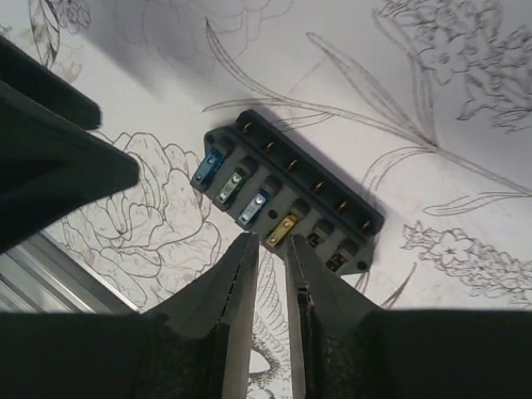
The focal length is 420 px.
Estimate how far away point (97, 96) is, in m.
0.259
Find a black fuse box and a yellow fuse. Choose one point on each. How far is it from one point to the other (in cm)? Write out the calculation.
Black fuse box: pixel (256, 174), depth ~ 20.8 cm
Yellow fuse: pixel (291, 221), depth ~ 20.8 cm
Difference in the image plane ~ 2.9 cm
Depth difference = 20.8 - 20.8 = 0.0 cm
Straight-line distance = sqrt(difference in the image plane**2 + depth difference**2) = sqrt(2.9**2 + 0.0**2) = 2.9 cm
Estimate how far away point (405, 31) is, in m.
0.189
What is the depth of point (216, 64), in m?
0.225
